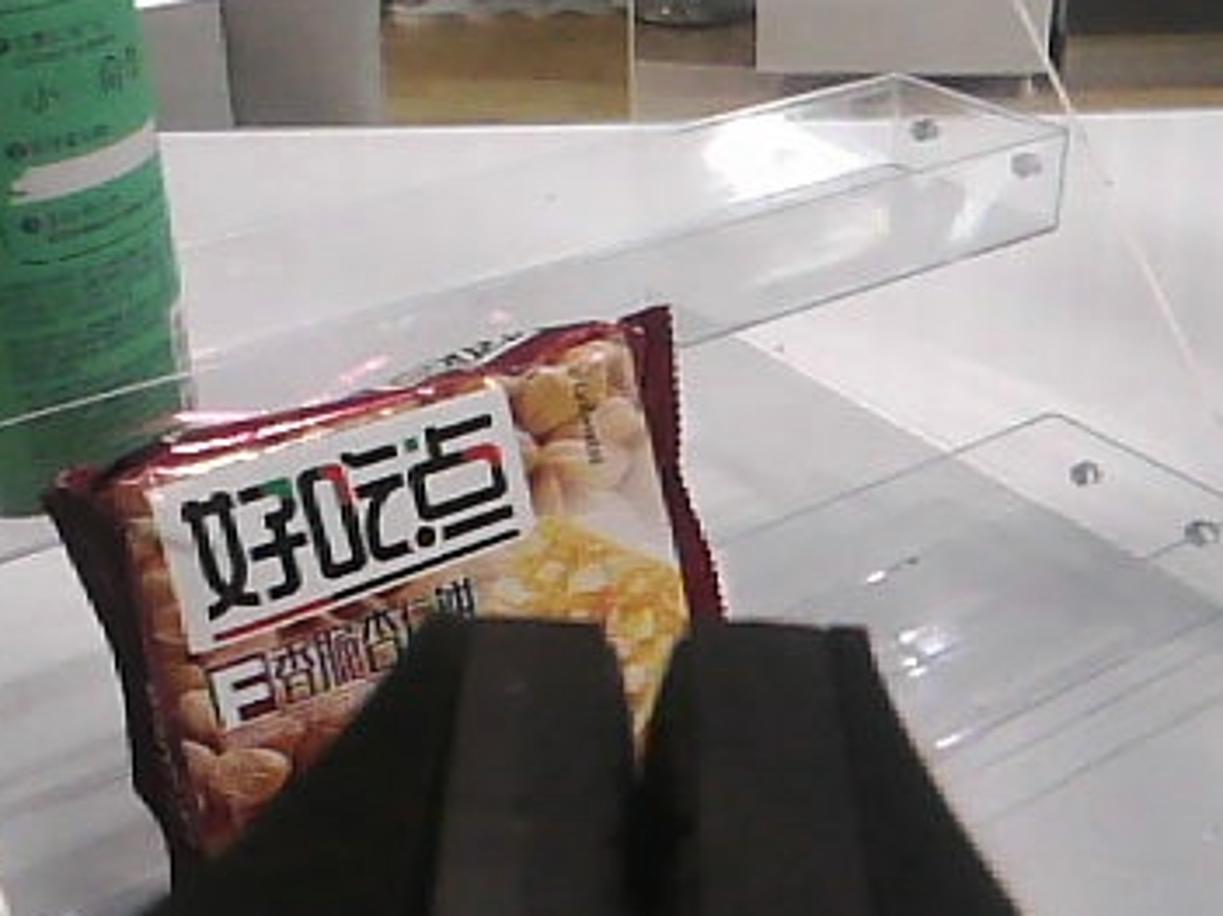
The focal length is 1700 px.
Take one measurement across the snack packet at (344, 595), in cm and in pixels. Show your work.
Real size ≈ 13.2 cm
Endpoints: (116, 664), (684, 495)
Size in pixels = √((684 - 116)² + (664 - 495)²) = 593 px
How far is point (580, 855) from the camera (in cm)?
8.9
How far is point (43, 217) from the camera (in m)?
0.344
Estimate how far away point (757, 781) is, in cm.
9.4
